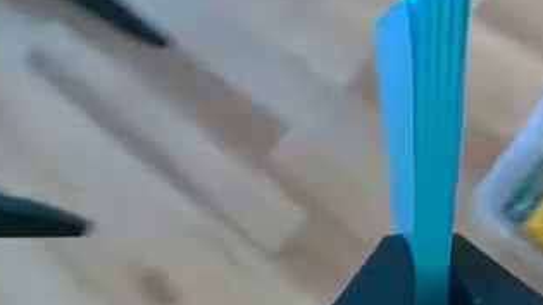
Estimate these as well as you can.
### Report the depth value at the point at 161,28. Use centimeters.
46.2 cm

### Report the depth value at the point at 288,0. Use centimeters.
42.8 cm

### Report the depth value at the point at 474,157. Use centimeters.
35.4 cm

